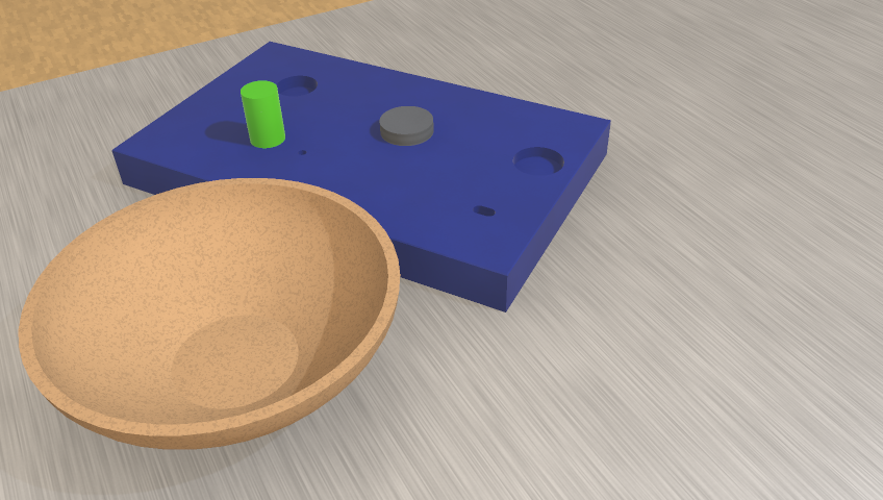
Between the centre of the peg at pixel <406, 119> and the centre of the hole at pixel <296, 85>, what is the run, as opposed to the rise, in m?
approximately 0.081 m
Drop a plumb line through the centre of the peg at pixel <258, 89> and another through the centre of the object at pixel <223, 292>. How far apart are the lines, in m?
approximately 0.133 m
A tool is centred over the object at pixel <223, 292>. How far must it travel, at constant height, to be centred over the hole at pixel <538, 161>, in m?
approximately 0.169 m
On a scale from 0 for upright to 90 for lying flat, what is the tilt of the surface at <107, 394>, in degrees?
approximately 50 degrees
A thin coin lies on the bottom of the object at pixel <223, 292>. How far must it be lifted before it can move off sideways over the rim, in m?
approximately 0.040 m
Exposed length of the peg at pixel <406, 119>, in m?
approximately 0.007 m
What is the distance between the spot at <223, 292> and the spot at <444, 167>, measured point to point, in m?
approximately 0.120 m
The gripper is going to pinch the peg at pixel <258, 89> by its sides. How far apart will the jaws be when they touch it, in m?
approximately 0.018 m
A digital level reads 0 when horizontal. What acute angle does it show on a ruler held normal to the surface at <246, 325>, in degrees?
approximately 90 degrees
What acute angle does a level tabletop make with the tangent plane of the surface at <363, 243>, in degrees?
approximately 66 degrees
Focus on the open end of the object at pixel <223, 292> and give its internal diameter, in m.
approximately 0.128 m
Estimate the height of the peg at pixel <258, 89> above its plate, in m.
approximately 0.028 m
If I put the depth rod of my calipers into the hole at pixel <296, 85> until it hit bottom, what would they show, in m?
approximately 0.007 m
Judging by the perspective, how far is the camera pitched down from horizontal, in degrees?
approximately 40 degrees
